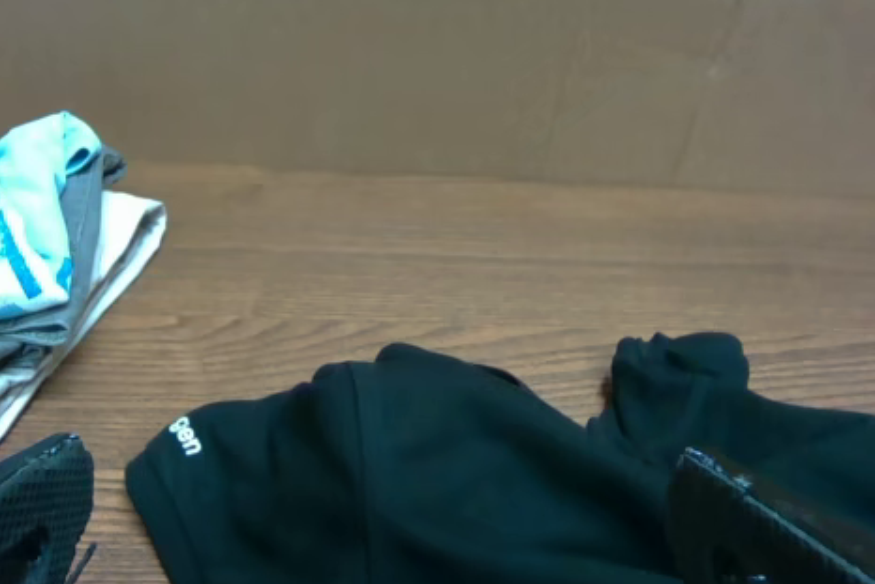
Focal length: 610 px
<question>If the gripper's shell got scuffed by the white logo near <181, 427>, which side, right or left in the camera's view, would the scuff most likely be on?</question>
<answer>left</answer>
<question>Relative to the gripper in the camera image, which side does the white logo near <181, 427> occupy, left or right?</question>
<answer>left</answer>
